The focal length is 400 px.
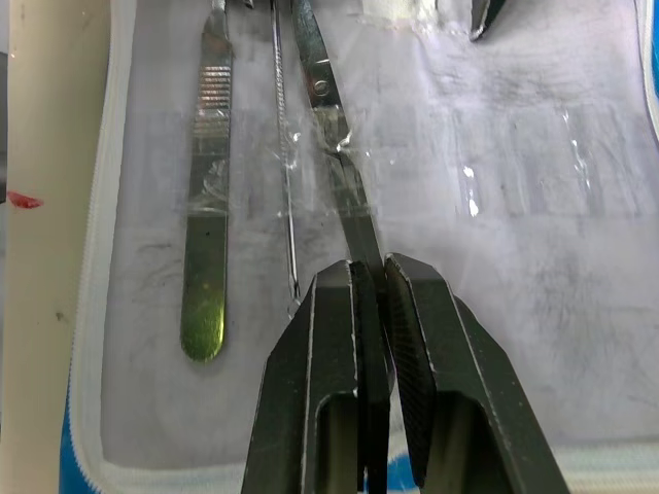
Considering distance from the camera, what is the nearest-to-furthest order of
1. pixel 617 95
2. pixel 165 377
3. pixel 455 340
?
pixel 455 340 < pixel 165 377 < pixel 617 95

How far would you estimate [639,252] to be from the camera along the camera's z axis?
11.9 cm

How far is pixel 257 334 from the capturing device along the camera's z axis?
109 mm

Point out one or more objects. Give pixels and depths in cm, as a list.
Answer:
- flat scalpel handle (204,237): 11.2 cm
- thin probe (290,233): 11.3 cm

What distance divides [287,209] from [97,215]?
55 millimetres

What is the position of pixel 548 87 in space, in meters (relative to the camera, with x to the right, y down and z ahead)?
(0.069, -0.049, 0.126)

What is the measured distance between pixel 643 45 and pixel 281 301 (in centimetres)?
14.2

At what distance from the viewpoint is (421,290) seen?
76 millimetres

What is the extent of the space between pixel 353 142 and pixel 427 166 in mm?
23

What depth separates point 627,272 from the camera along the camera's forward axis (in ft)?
0.387

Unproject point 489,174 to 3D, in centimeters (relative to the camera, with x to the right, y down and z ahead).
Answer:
(4.8, -2.1, 12.1)

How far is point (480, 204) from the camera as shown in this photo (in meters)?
0.119

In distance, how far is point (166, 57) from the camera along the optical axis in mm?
121

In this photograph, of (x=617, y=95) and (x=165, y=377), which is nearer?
(x=165, y=377)

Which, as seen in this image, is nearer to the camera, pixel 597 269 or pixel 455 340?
pixel 455 340

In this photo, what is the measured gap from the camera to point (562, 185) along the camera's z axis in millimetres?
121

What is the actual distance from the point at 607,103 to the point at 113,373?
16.7 centimetres

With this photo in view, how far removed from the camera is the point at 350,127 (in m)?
0.120
